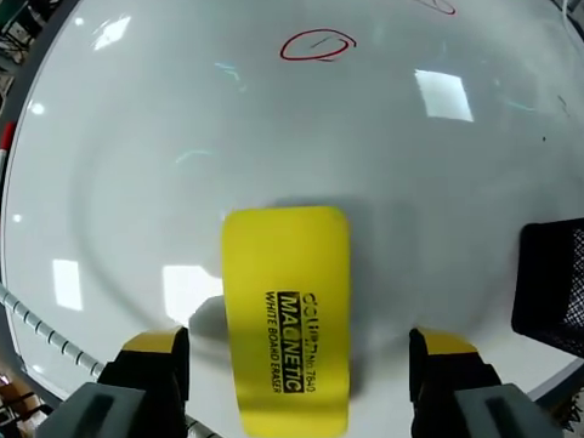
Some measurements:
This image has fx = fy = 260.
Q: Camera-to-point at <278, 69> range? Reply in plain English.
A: Close to 0.131 m.
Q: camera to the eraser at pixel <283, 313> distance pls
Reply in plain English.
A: Depth: 0.093 m.
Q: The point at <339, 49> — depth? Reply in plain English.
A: 0.131 m or so.
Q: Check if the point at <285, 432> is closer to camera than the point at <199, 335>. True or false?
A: true
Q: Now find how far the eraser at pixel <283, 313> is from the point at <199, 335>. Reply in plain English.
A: Approximately 0.059 m.
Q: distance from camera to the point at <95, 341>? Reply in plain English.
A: It's roughly 0.123 m from the lens.
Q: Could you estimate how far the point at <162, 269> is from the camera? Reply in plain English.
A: Somewhere near 0.124 m.
